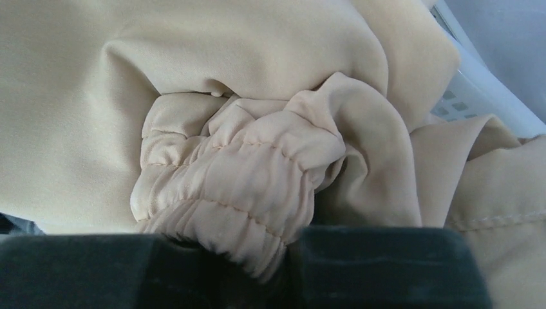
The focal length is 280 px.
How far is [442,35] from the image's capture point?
11.5 cm

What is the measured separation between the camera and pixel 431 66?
0.12m

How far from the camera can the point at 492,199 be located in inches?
5.68

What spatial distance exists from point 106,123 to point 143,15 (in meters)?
0.05

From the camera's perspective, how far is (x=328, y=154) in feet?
0.28

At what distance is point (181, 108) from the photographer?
0.359ft

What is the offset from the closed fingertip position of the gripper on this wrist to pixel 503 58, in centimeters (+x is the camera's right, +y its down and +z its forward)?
(21.6, -10.8, 10.9)

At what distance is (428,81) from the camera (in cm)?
12.1

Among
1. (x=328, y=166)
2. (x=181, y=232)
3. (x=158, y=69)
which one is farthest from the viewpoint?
(x=158, y=69)

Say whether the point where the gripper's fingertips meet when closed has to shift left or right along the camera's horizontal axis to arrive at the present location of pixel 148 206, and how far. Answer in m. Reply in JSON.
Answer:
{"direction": "left", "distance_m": 0.039}

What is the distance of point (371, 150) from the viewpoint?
0.10 metres

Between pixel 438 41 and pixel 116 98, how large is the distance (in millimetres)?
138

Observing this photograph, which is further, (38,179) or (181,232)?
(38,179)

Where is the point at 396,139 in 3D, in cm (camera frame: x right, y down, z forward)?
(4.2, -0.5, 10.0)

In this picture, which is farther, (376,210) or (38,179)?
(38,179)

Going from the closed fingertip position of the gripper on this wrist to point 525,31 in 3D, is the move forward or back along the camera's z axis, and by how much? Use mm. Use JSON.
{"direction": "forward", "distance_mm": 94}

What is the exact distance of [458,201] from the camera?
0.15m

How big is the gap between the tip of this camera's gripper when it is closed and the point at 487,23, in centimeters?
26.1

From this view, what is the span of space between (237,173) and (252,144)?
0.01m

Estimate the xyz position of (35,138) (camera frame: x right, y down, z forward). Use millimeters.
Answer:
(-110, -7, 125)

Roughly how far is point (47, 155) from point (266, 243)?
0.12 meters

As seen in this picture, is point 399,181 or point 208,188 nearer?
point 208,188

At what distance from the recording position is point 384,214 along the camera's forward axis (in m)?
0.09

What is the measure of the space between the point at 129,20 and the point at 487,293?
136 millimetres

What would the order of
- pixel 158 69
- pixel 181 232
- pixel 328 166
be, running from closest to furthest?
pixel 181 232 < pixel 328 166 < pixel 158 69

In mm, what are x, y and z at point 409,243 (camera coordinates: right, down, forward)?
(16, 11, 33)

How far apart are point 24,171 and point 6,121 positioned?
0.076 ft
